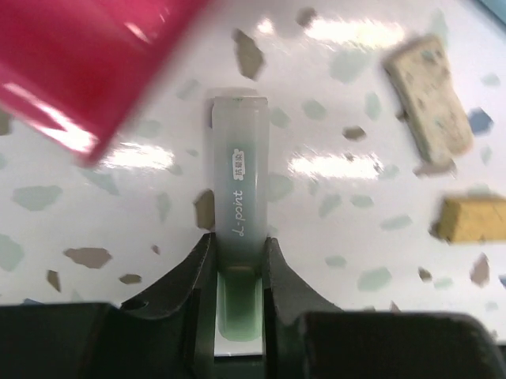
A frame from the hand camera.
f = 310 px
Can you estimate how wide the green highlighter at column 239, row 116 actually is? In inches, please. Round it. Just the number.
1
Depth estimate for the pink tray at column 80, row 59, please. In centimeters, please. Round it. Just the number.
12
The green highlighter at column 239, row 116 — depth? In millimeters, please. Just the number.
118
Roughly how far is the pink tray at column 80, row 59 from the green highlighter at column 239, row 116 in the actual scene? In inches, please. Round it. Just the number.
3
